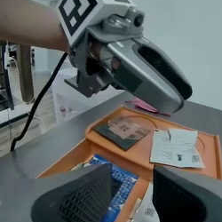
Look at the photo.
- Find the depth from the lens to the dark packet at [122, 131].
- 10 in, roughly.
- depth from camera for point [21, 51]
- Somewhere near 57 in.
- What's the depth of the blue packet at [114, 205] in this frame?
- About 7 in.
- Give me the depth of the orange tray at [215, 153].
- 8 in from the camera.
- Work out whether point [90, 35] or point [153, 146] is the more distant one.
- It's point [153, 146].
